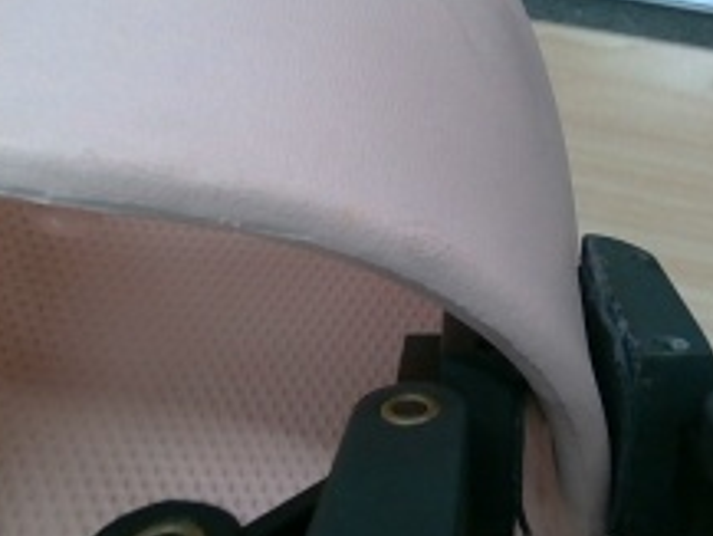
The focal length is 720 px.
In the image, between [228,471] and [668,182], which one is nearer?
[228,471]

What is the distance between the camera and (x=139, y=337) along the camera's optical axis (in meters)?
0.154

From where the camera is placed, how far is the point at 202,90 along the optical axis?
0.069 meters

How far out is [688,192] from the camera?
28.0 centimetres

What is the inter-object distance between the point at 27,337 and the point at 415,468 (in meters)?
0.112

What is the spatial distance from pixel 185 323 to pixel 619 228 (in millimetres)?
191

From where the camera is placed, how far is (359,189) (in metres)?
0.067

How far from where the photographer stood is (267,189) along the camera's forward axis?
6.4cm

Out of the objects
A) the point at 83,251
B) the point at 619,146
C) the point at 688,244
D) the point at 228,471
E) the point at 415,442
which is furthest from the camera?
the point at 619,146

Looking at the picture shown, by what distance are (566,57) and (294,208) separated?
0.286 m

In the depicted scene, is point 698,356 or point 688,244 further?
point 688,244

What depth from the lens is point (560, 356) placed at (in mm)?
71

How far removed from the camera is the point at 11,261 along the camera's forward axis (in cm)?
15.7

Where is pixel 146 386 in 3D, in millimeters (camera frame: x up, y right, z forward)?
(-23, -39, 147)

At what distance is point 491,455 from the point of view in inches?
2.88

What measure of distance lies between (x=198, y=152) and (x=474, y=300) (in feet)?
0.092

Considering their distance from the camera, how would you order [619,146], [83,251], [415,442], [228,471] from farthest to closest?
[619,146] → [83,251] → [228,471] → [415,442]

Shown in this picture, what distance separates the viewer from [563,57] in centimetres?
31.6

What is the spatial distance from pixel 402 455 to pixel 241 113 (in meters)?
0.034

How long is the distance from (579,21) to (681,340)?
3.824 ft

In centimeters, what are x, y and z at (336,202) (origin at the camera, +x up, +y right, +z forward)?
(0.6, -0.1, 6.5)

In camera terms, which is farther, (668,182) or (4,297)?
(668,182)

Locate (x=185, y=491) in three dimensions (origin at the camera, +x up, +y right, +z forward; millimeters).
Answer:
(-40, -30, 136)
